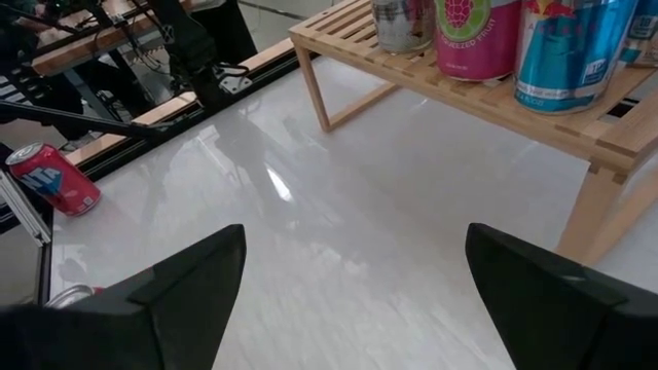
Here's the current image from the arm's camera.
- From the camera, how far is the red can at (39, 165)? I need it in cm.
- 50.3 cm
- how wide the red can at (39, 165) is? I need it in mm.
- 64 mm
